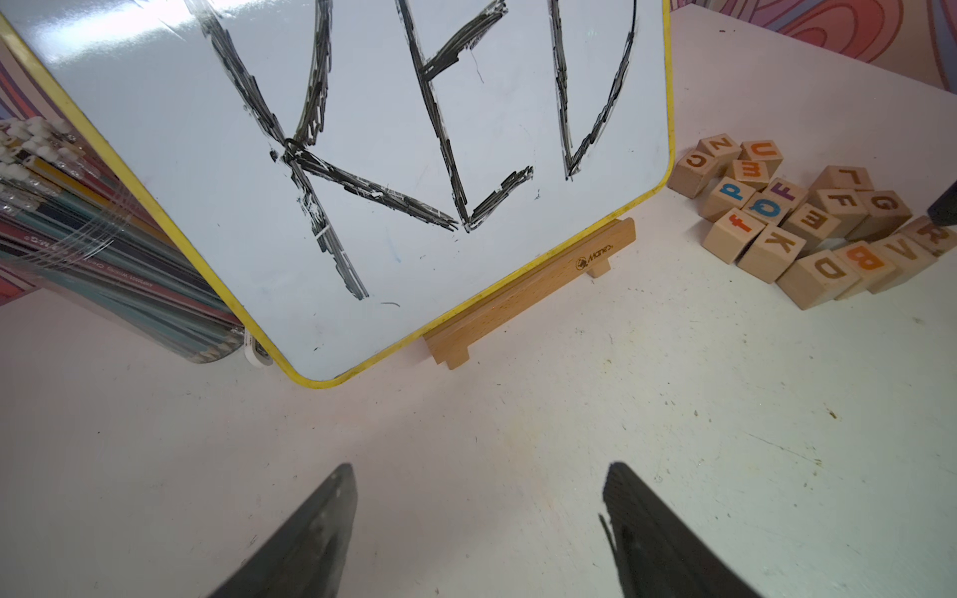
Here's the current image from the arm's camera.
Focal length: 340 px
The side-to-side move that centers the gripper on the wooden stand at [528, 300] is 0.04m right.
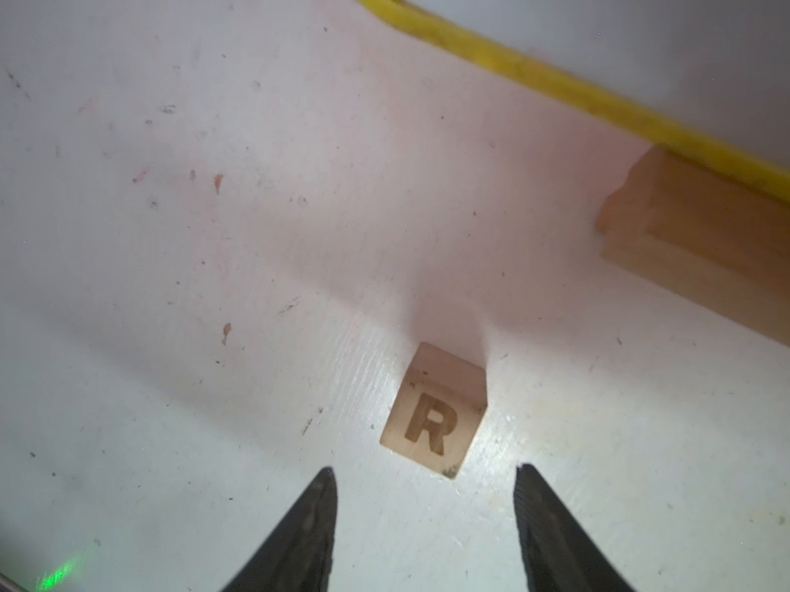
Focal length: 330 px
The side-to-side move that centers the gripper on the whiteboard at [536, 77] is 0.04m right.
